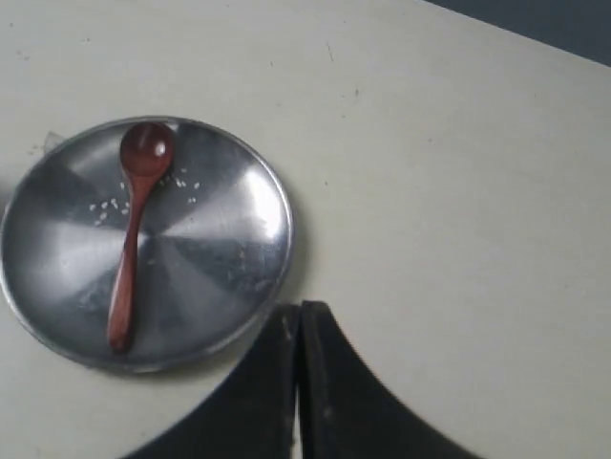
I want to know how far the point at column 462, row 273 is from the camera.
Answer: That's 392 mm.
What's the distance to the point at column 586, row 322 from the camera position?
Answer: About 391 mm.
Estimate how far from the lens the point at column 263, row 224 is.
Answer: 367 mm from the camera.
